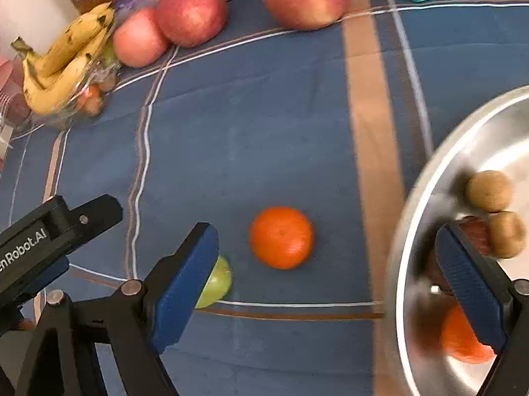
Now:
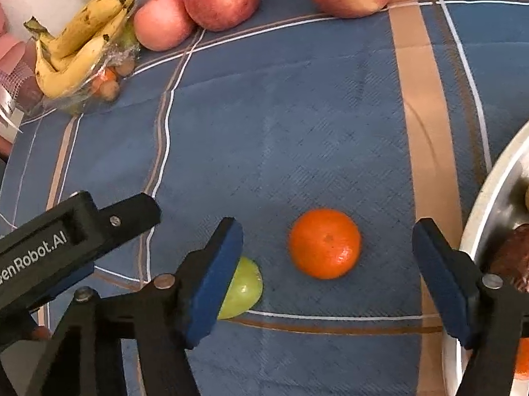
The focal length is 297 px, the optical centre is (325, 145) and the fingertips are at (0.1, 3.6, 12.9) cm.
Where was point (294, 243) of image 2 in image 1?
[254, 238]
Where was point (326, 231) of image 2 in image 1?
[280, 226]
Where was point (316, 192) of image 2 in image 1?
[275, 193]
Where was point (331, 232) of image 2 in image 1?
[285, 227]
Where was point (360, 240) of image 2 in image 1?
[312, 234]
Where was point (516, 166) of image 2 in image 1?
[454, 162]
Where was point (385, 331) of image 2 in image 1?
[340, 316]
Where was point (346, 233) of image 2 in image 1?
[299, 228]
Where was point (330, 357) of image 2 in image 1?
[295, 342]
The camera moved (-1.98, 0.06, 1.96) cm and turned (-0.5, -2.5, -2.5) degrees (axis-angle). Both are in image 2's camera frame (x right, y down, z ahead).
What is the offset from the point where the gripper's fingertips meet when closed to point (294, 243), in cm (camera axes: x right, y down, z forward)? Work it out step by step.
Match in image 1: (254, 238)
Lens distortion: too large to triangulate
Estimated depth ≈ 13.9 cm
Right of the camera ≈ -1.5 cm
Down from the camera ≈ 4.8 cm
Offset = (right, down, depth) - fingertips = (-1.5, 4.8, 13.9) - (0.1, 3.6, 12.9) = (-1.6, 1.2, 1.0) cm
Is that point where the fingertips would close? maybe
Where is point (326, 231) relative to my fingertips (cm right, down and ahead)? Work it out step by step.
Match in image 1: (280, 226)
Lens distortion: small
With the camera's turn undone = (280, 226) rotated by (0.5, 2.5, 2.5) degrees = (290, 221)
Shift in x = 290 - 326 = -36 px
Pixels from centre = 290 - 325 = -35 px
Depth = (focal length * move right - pixels from centre * move ahead) / shift = (297 * (-1.98) - (-35) * 1.96) / (-36) = (-588.06 - (-68.6)) / (-36) = -519.46 / (-36) = 14.4 cm
Right of the camera = (x - centre x) * depth / focal length = (326 - 325) * 14.4 / 297 = 0.0 cm
Down from the camera = (y - centre y) * depth / focal length = (231 - 145) * 14.4 / 297 = 4.2 cm
Offset = (right, down, depth) - fingertips = (0.0, 4.2, 14.4) - (0.1, 3.6, 12.9) = (-0.1, 0.6, 1.5) cm
Is that point where the fingertips would close? maybe
